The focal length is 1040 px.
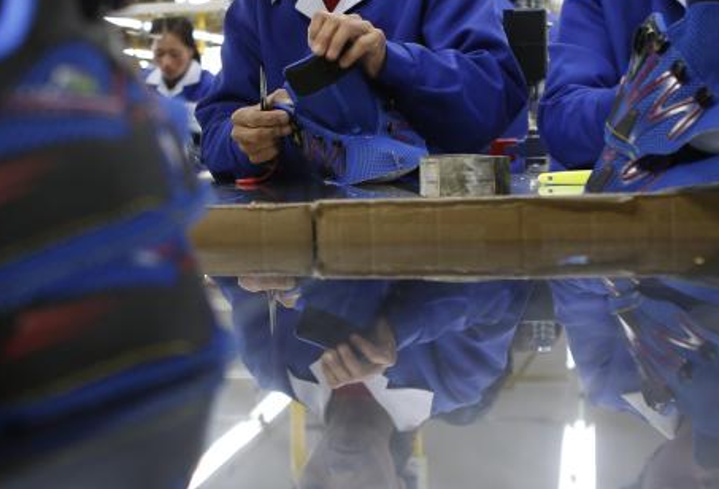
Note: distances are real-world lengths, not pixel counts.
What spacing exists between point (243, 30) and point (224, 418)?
5.32 feet

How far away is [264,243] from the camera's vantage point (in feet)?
3.65

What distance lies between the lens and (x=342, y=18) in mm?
1533

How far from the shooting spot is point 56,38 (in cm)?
40

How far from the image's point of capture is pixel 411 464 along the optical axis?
0.45 meters

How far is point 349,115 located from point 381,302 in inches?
33.9

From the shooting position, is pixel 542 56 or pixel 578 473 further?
pixel 542 56

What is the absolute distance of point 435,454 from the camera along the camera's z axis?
1.52ft

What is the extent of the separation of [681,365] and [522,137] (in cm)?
227

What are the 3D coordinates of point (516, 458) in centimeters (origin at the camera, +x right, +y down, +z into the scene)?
(7, 9, 46)

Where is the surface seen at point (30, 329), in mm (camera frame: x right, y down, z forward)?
(-127, 33, 402)

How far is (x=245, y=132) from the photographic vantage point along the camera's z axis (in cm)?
175

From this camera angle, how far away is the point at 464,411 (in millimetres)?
533

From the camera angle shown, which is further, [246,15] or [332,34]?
[246,15]

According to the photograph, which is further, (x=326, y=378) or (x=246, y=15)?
(x=246, y=15)

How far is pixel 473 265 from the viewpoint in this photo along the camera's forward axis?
100 centimetres

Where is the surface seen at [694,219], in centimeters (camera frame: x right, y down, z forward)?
(33, -3, 103)

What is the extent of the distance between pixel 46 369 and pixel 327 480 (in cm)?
12

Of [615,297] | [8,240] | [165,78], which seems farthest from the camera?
[165,78]

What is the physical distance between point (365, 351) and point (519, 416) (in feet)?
0.51

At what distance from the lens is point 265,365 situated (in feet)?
2.05

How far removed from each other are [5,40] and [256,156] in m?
1.44

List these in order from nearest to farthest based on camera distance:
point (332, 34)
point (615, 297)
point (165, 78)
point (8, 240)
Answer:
point (8, 240) < point (615, 297) < point (332, 34) < point (165, 78)
